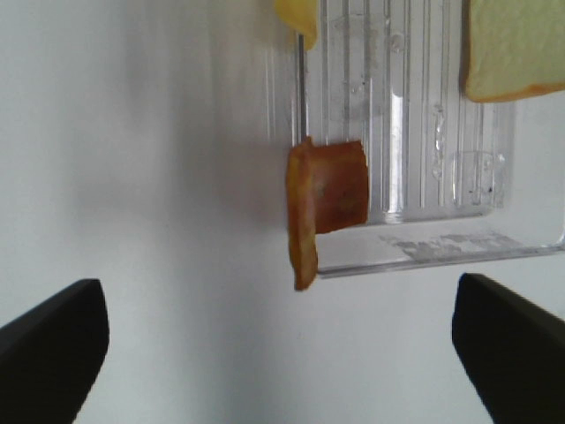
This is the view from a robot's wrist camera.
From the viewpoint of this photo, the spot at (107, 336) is 0.12 metres away.
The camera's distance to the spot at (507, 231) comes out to 0.25 metres.
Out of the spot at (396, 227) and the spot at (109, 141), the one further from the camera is the spot at (396, 227).
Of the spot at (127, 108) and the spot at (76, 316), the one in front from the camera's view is the spot at (76, 316).
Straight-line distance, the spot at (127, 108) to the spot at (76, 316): 0.12 metres.
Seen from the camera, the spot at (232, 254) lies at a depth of 0.22 metres.
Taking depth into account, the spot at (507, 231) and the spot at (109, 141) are 0.22 metres apart.
